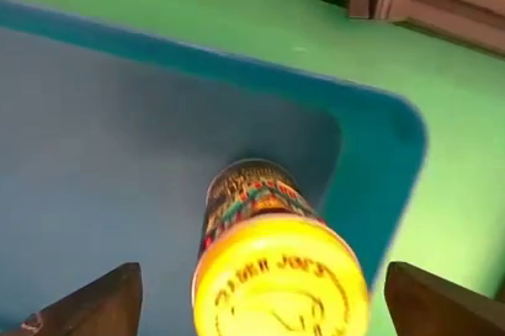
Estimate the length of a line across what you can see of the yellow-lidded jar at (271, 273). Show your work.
Physical span: about 4.6 cm
Edge pixels: (195, 273), (361, 273)
Span in the image = 361 - 195 = 166 px
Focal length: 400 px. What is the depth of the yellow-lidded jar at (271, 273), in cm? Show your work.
Distance from the camera = focal length * physical span / span in the image = 400 * 4.6 / 166 = 11.1 cm
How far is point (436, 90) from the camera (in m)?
0.201
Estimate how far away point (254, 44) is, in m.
0.193
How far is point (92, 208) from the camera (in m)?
0.217
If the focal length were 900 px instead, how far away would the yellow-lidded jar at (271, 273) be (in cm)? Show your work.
Distance from the camera = focal length * physical span / span in the image = 900 * 4.6 / 166 = 24.9 cm
